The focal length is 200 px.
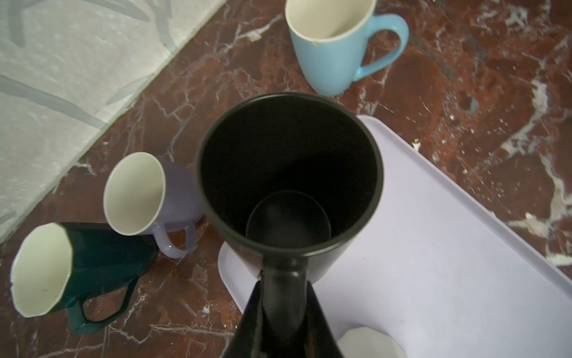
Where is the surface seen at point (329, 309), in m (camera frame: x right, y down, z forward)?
(0.051, 0.141, 0.229)

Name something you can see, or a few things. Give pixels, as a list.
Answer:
- black mug (288, 185)

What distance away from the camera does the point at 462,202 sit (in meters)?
0.214

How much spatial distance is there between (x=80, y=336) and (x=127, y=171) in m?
0.274

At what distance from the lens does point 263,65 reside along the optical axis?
0.318 metres

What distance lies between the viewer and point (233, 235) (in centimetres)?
6.8

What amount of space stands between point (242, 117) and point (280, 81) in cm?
22.5

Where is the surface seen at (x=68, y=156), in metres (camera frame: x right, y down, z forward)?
(-0.439, -0.041, 0.406)

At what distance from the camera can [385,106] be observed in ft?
0.850

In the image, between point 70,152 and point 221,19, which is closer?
point 221,19

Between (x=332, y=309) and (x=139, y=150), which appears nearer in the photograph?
(x=332, y=309)

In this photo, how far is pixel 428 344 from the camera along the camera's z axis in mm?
202

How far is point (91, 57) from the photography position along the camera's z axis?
0.332m

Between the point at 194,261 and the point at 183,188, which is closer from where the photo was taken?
the point at 183,188

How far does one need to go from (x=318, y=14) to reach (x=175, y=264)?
1.166ft

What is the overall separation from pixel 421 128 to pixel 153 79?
0.450 metres

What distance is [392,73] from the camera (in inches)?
10.45

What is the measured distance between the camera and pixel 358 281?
0.745 ft
